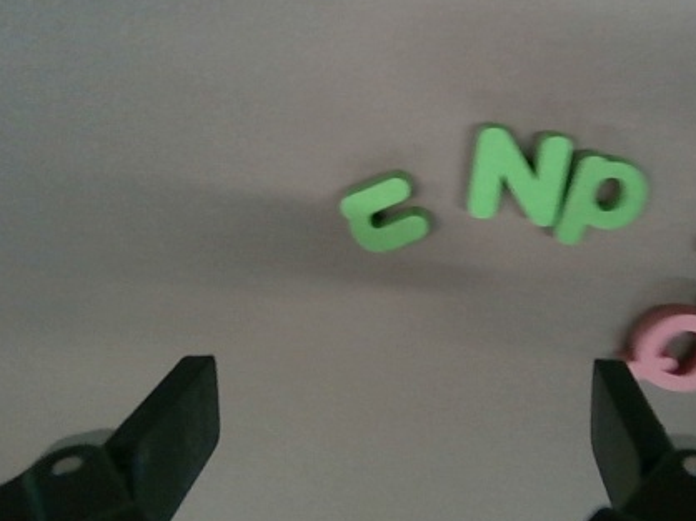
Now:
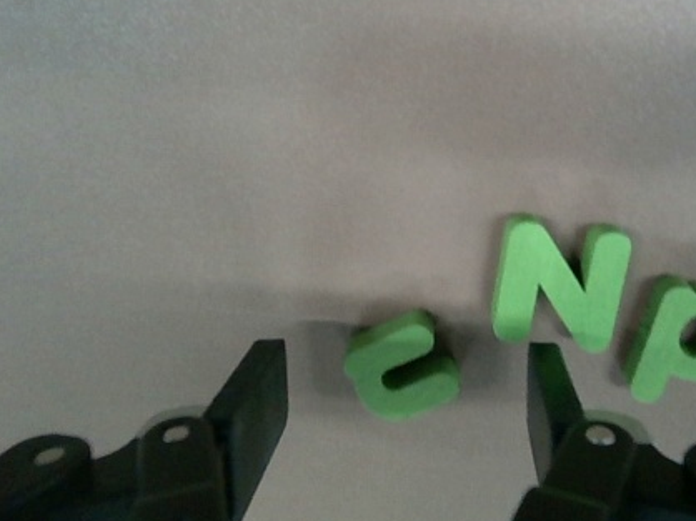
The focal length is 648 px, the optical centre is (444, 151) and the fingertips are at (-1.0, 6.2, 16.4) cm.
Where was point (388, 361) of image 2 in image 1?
[375, 206]
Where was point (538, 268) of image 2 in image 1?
[503, 164]
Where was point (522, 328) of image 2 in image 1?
[488, 209]
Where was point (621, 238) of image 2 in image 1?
[565, 141]
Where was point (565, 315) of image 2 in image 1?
[522, 200]
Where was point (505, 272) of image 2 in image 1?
[477, 166]
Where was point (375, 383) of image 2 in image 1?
[364, 222]
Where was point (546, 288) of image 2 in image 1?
[509, 179]
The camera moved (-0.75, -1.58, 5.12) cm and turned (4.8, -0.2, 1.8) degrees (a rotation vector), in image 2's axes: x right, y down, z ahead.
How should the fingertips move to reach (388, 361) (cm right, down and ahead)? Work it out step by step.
In image 1: (375, 206)
Lens distortion: small
Corrected for the turn = (375, 206) rotated by (-4.8, 0.2, -1.8) degrees = (379, 263)
Disparity in y = 263 - 361 = -98 px
Pixels from centre = 263 - 151 = 112 px
Depth = (focal length × move down - pixels from centre × move ahead) / disparity = (648 × (-1.58) - 112 × 5.12) / (-98) = (-1023.84 - 573.44) / (-98) = -1597.28 / (-98) = 16.3 cm
Right of the camera = (x - centre x) × depth / focal length = (388 - 444) × 16.3 / 648 = -1.4 cm
Down from the camera = (y - centre y) × depth / focal length = (361 - 151) × 16.3 / 648 = 5.3 cm
Offset = (right, down, depth) - fingertips = (-1.4, 5.3, 16.3) - (-1.0, 6.2, 16.4) = (-0.4, -0.9, -0.1) cm
Between the fingers? yes
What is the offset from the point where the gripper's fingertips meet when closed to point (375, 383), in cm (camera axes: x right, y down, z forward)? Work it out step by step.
In image 1: (364, 222)
Lens distortion: small
Corrected for the turn = (364, 222) rotated by (-4.8, 0.2, -1.8) degrees = (368, 280)
Disparity in y = 280 - 383 = -103 px
Pixels from centre = 280 - 151 = 129 px
Depth = (focal length × move down - pixels from centre × move ahead) / disparity = (648 × (-1.58) - 129 × 5.12) / (-103) = (-1023.84 - 660.48) / (-103) = -1684.32 / (-103) = 16.4 cm
Right of the camera = (x - centre x) × depth / focal length = (375 - 444) × 16.4 / 648 = -1.7 cm
Down from the camera = (y - centre y) × depth / focal length = (383 - 151) × 16.4 / 648 = 5.9 cm
Offset = (right, down, depth) - fingertips = (-1.7, 5.9, 16.4) - (-1.0, 6.2, 16.4) = (-0.7, -0.3, 0.0) cm
Between the fingers? yes
